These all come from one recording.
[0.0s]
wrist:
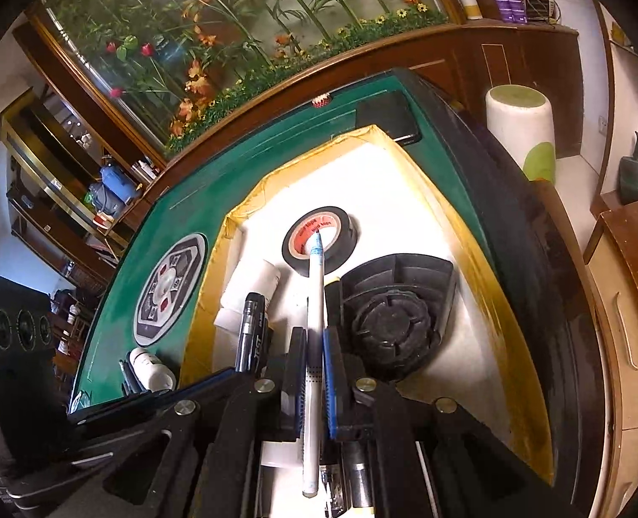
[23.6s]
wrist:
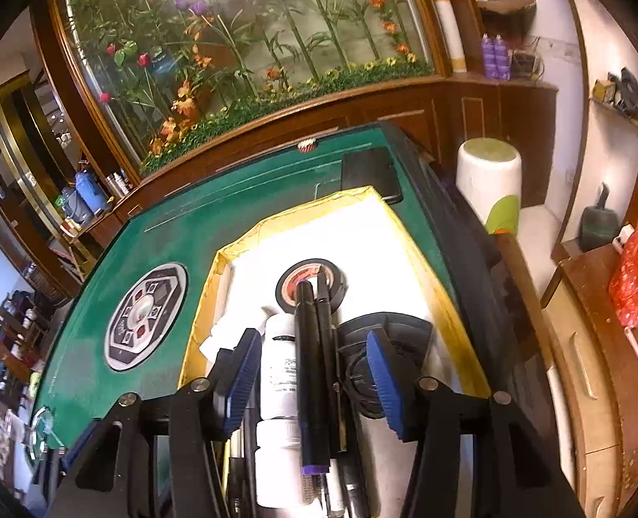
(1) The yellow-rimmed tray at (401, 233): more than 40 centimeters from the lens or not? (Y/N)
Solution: N
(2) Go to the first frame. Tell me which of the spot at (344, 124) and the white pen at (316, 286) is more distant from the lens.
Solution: The spot at (344, 124)
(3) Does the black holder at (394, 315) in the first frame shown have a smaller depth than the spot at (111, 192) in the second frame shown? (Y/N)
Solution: Y
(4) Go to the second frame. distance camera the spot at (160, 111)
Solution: 106.0 centimeters
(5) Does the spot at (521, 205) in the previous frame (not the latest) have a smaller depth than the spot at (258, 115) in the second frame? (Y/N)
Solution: Y
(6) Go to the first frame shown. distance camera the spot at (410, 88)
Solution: 31.3 centimeters
